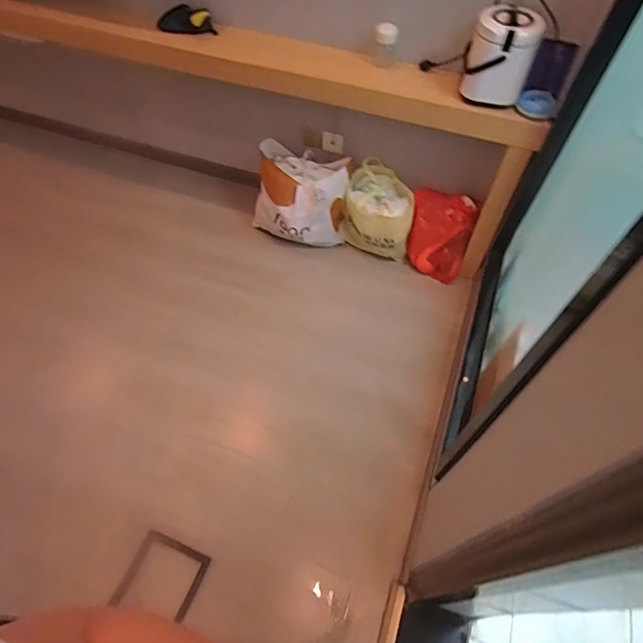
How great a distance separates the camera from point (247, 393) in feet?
7.104

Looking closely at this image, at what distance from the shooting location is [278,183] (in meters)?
1.733

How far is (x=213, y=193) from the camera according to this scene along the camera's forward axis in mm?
2080

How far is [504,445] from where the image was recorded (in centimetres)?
113.9

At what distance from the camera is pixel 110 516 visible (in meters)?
1.854

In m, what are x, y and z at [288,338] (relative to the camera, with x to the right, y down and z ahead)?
(-0.158, 0.081, 2.161)

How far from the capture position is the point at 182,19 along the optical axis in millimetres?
1512

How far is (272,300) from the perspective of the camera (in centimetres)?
213.7

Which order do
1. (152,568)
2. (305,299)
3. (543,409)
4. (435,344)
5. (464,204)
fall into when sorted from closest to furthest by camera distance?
1. (543,409)
2. (152,568)
3. (464,204)
4. (435,344)
5. (305,299)

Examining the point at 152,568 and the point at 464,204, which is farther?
the point at 464,204

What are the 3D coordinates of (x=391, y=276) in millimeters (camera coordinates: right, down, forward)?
(306, -197, 1953)

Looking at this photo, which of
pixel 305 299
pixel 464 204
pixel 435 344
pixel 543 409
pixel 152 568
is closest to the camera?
pixel 543 409

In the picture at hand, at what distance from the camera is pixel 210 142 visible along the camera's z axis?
6.369 feet

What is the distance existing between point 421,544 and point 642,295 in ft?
2.803

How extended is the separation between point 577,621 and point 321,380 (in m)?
1.261

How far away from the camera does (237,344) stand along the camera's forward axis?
7.184ft

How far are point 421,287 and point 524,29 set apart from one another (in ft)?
3.216

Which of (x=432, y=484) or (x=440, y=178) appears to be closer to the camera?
(x=432, y=484)

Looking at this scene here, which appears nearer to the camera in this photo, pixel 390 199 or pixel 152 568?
pixel 152 568

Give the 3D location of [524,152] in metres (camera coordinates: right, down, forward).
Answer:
(0.613, -0.510, 1.352)

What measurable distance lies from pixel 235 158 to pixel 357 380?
1.126m

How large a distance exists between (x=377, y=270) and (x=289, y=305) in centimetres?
45.5

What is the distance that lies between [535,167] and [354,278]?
87.2 cm
